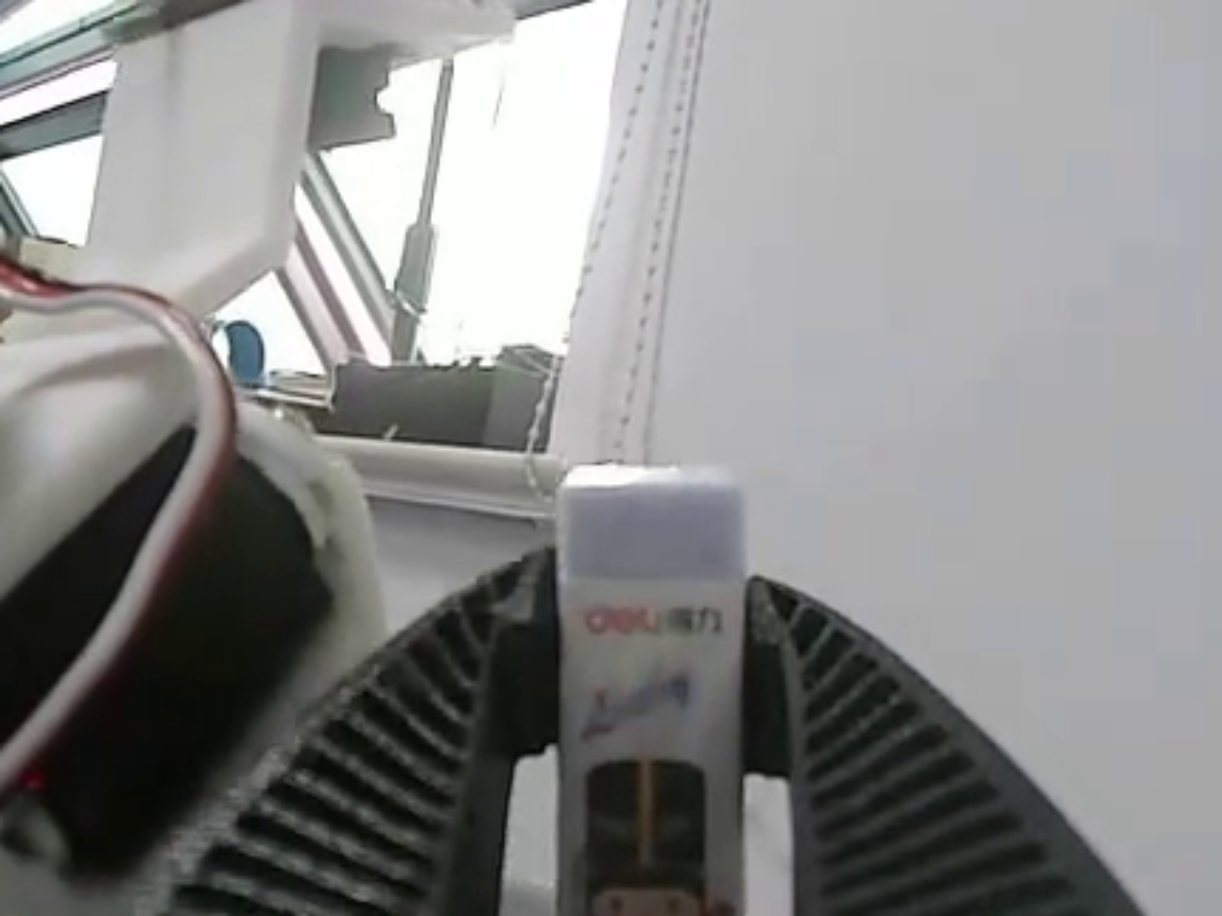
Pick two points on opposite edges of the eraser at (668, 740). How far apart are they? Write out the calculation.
Real span: about 1.8 cm
Opposite edges: (559, 740), (741, 740)
Span in pixels = 741 - 559 = 182 px
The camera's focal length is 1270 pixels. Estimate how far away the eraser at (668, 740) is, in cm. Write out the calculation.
Distance = focal length * real span / span in pixels = 1270 * 1.8 / 182 = 12.6 cm
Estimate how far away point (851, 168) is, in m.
0.60
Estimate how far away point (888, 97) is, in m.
0.60
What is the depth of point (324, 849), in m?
0.09
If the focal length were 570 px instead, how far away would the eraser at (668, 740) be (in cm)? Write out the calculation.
Distance = focal length * real span / span in pixels = 570 * 1.8 / 182 = 5.6 cm
